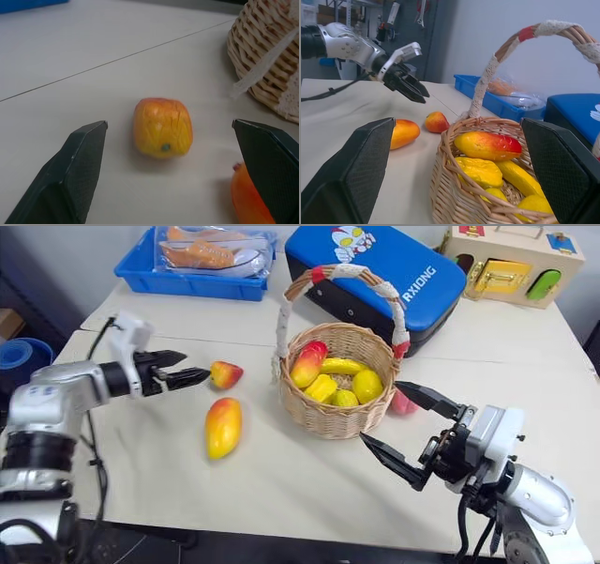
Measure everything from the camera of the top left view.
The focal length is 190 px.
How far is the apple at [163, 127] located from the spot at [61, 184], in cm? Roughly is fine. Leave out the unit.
9

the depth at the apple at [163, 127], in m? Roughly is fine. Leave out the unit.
0.14

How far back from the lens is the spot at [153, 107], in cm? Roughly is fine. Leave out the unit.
15

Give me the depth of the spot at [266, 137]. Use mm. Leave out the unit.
73

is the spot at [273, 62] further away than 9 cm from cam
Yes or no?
yes

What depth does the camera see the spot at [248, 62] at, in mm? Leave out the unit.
209

